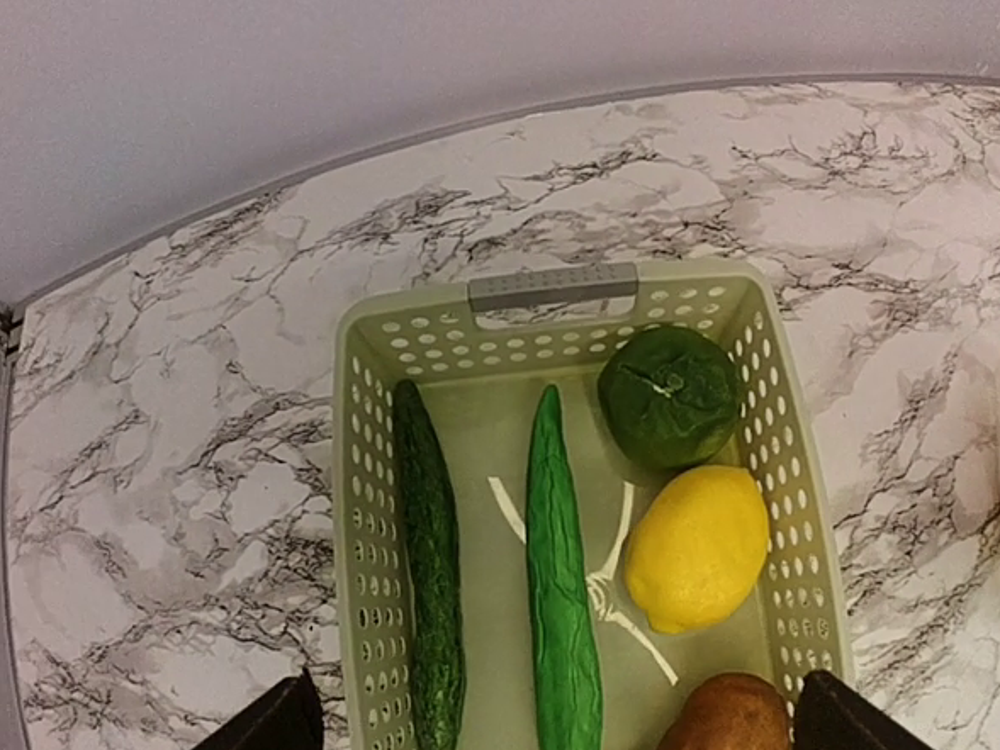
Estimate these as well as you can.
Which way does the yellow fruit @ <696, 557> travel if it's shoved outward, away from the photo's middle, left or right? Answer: right
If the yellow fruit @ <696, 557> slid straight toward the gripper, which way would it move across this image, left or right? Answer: left
